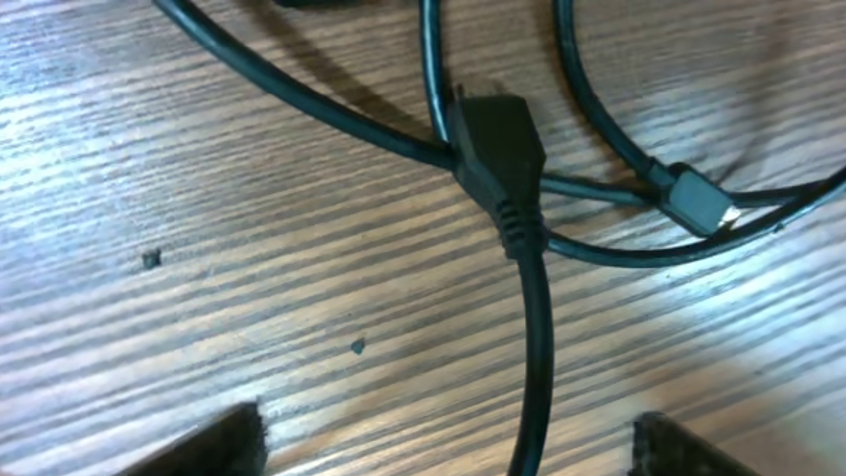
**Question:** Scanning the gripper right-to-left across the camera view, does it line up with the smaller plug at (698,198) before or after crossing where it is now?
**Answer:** before

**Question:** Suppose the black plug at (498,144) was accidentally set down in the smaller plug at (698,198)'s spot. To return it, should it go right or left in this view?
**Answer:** left

